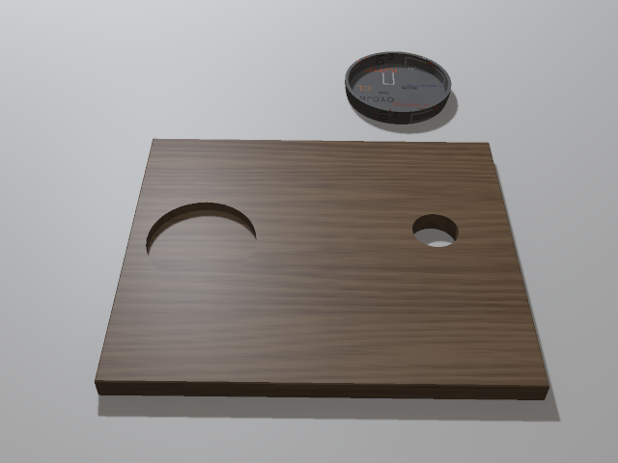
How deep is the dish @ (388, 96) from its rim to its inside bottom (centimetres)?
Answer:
0.7 centimeters.
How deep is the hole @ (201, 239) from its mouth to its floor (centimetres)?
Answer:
0.5 centimeters.
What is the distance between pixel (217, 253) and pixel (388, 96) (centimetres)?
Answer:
15.0 centimeters.
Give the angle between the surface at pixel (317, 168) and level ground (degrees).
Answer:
0 deg.
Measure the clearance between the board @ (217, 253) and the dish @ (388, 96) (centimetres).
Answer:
2.5 centimeters.
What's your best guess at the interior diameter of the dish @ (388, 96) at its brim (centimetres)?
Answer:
5.6 centimeters.
